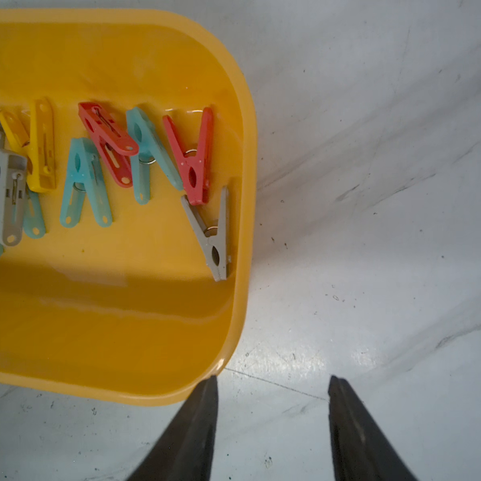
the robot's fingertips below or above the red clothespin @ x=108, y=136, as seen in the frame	below
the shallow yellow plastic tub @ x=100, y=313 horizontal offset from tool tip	5.0 inches left
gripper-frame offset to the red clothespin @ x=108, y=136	4.2 inches left / 2.6 inches up / 4.5 inches forward
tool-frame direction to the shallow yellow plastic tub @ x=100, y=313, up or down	down
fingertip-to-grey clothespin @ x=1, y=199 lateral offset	6.9 inches left
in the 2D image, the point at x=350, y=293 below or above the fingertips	above
